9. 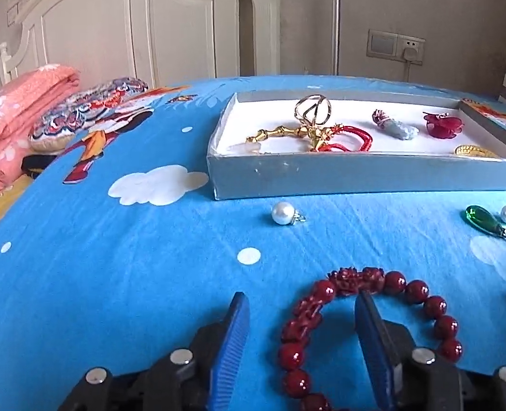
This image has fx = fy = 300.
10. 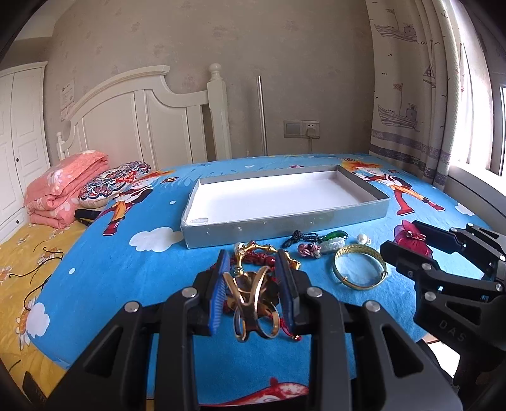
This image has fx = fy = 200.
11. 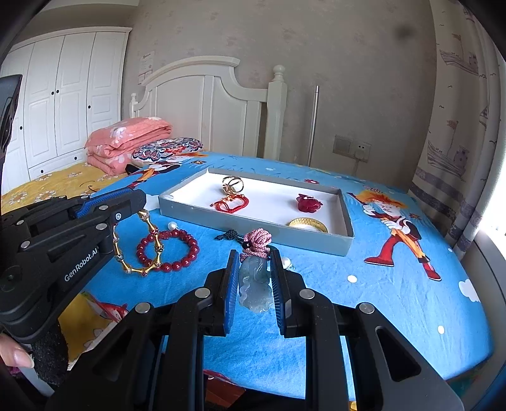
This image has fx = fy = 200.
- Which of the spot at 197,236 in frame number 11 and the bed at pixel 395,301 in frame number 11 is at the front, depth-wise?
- The bed at pixel 395,301 in frame number 11
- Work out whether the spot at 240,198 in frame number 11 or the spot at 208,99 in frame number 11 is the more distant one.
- The spot at 208,99 in frame number 11
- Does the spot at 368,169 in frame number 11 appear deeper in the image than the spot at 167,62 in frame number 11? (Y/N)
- N
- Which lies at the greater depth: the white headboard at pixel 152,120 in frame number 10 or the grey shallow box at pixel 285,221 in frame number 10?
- The white headboard
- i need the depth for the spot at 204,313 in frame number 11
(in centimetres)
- About 6.6 cm
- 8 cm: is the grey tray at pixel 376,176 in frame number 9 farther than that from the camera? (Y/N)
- Y
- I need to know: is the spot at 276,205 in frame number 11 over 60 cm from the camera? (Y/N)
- N
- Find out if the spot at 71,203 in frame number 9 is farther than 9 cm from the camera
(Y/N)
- Y
